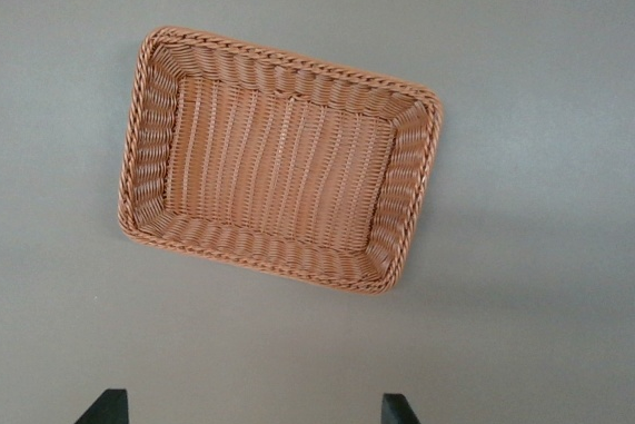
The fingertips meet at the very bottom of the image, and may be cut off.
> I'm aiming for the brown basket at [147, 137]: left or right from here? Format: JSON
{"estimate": "left"}
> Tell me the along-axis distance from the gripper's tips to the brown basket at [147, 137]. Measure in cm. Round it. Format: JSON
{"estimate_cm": 36}
